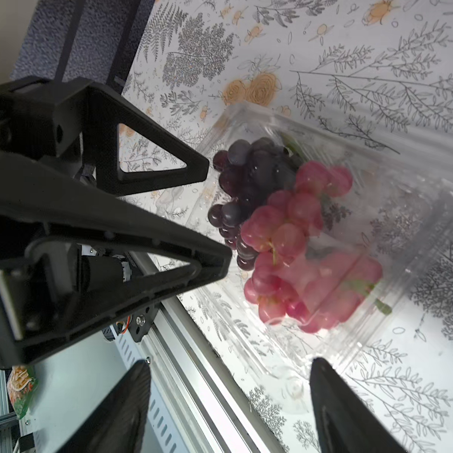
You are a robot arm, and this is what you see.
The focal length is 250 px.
[INFO] distance from camera to the container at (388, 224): 18.8 cm
[INFO] the container up/down from approach axis (gripper frame): Up: 0.7 cm
[INFO] lateral correction for the container: Right: 11.8 cm
